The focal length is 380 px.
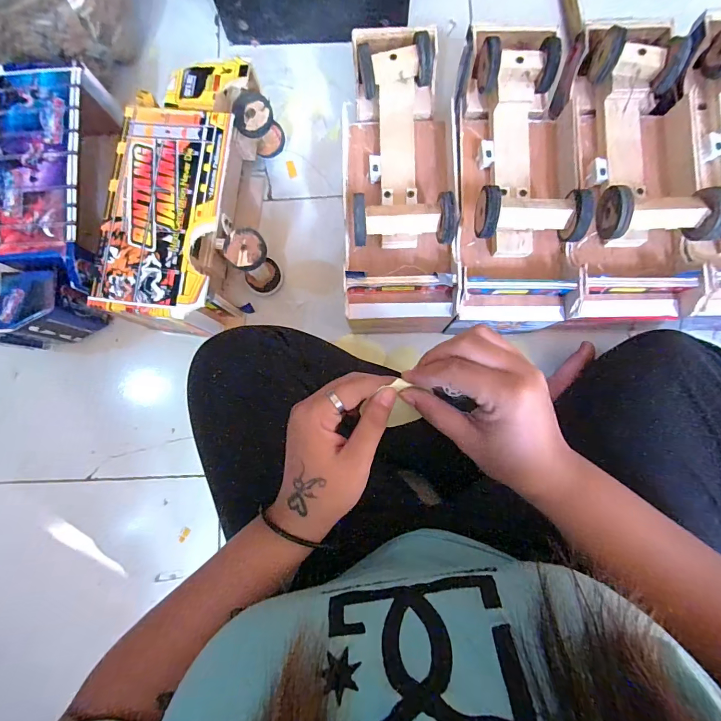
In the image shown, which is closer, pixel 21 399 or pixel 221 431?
pixel 221 431

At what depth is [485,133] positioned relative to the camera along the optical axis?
18.39 inches

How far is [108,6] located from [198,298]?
449 millimetres

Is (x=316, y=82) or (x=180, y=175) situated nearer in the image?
(x=180, y=175)

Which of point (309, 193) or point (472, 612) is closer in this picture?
point (472, 612)

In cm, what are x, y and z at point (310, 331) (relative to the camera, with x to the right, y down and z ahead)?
(-7.2, -4.1, 55.4)

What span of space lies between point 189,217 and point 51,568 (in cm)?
56.1

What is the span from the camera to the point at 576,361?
0.470 metres

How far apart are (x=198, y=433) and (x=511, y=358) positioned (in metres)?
0.346

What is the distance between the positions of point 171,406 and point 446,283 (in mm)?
416

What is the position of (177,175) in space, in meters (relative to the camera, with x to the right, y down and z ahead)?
(-0.214, -0.216, 0.448)

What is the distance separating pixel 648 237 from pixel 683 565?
1.159ft

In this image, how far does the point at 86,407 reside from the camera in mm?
551

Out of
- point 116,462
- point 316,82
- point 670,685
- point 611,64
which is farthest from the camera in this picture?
point 316,82

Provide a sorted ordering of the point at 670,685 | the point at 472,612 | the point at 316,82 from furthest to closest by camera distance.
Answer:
the point at 316,82 → the point at 472,612 → the point at 670,685

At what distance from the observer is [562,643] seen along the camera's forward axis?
167 mm

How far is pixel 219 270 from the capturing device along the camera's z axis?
49.7 cm

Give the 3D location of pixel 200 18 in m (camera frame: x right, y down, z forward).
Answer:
(-0.266, -0.571, 0.637)

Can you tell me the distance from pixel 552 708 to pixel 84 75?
740mm

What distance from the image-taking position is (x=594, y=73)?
0.436 meters

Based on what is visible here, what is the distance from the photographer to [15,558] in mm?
551

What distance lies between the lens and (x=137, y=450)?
0.544 meters

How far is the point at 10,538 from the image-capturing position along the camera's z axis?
0.552 metres
